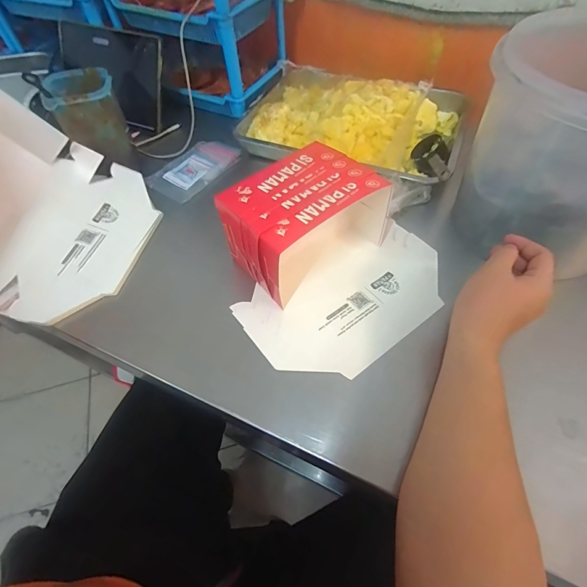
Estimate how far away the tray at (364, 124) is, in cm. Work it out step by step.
Edge pixels: (241, 119), (458, 153)
Physical size ≈ 40.8 cm
Apparent size = √((458 - 241)² + (153 - 119)²) = 220 px
Focal length ≈ 350 px
Depth = focal length · physical size / apparent size = 350 · 40.8 / 220 = 64.9 cm
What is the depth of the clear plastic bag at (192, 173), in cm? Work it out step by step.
Edge pixels: (162, 194), (232, 146)
Physical size ≈ 15.6 cm
Apparent size = √((232 - 162)² + (194 - 146)²) = 85 px
Depth = focal length · physical size / apparent size = 350 · 15.6 / 85 = 64.2 cm
